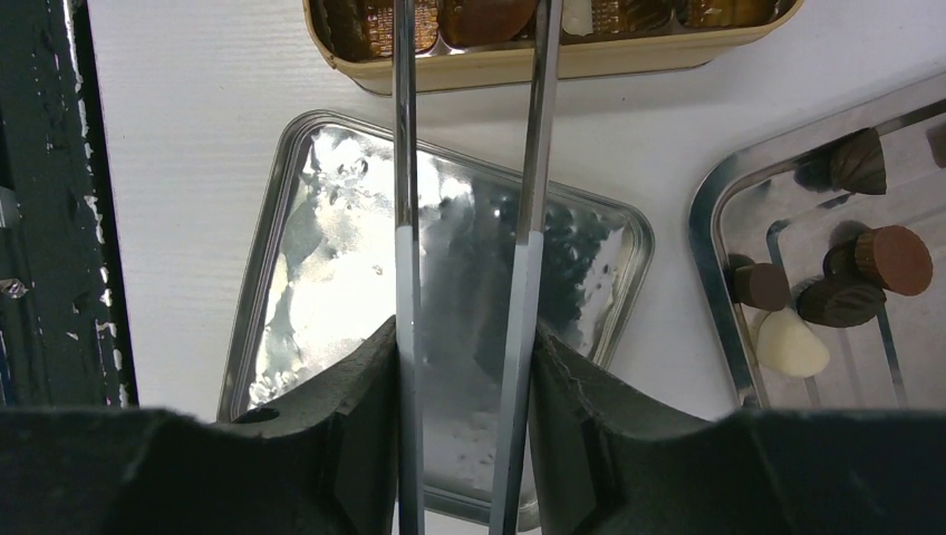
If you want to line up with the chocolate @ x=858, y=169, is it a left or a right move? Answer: Right, I think.
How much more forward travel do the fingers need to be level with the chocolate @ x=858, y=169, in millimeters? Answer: It's 91 millimeters.
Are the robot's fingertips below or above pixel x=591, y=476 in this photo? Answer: The robot's fingertips appear above pixel x=591, y=476 in the photo.
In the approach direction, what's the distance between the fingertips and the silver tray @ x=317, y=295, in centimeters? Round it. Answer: About 6 centimeters along the axis.
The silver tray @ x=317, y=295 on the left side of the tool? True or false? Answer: True.
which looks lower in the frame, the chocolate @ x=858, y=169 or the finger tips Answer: The finger tips are lower in the frame.
